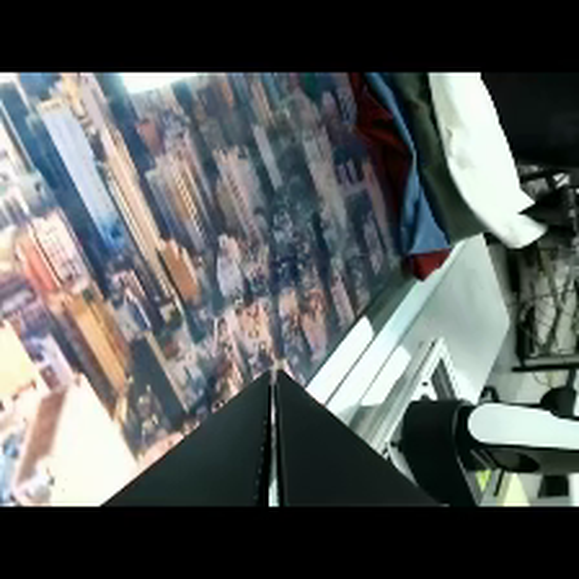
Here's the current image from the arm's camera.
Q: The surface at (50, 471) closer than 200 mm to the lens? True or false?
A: True
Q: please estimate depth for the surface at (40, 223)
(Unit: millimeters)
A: 466
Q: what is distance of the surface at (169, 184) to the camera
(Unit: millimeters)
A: 575
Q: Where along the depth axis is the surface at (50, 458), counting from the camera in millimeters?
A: 124
